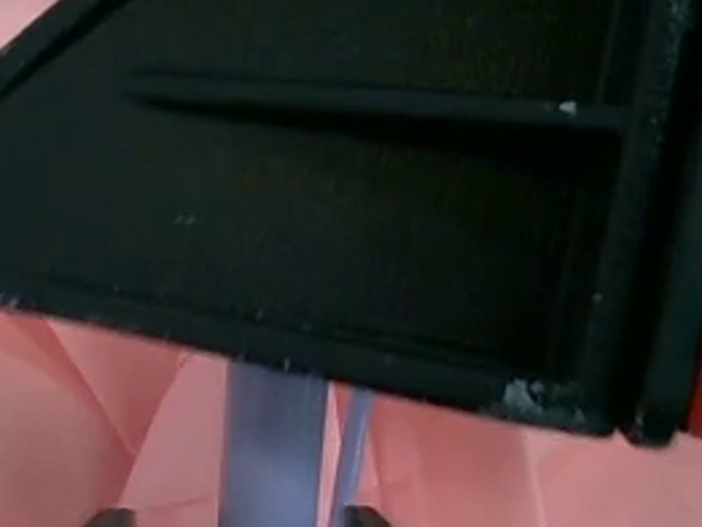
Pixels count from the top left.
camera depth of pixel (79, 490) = 26.0 centimeters
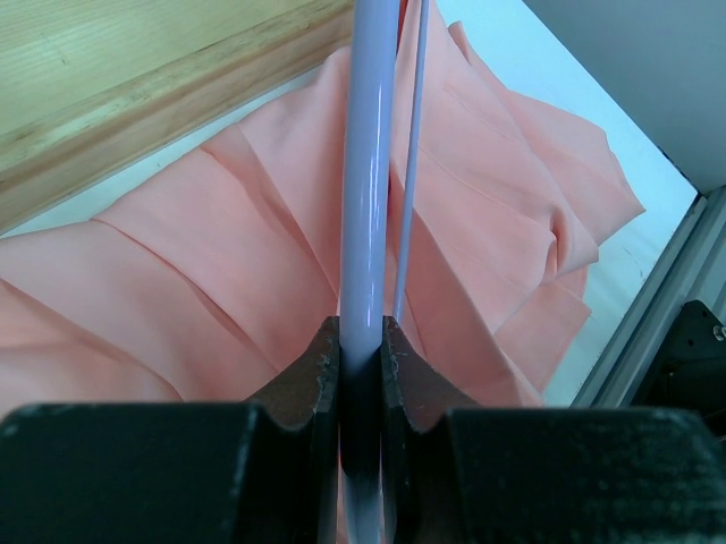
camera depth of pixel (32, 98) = 26.7 centimeters
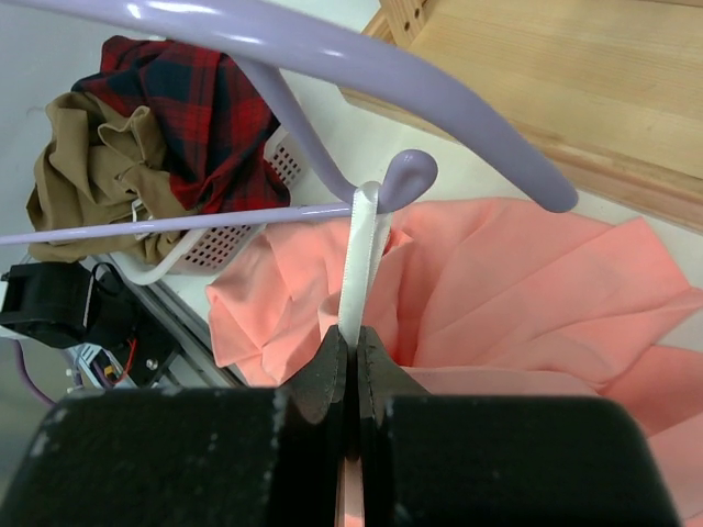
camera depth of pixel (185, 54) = 40.1 centimeters
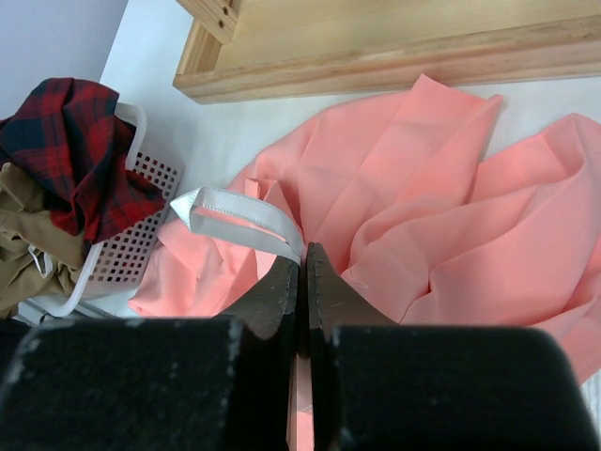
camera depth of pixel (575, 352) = 23.4 centimeters
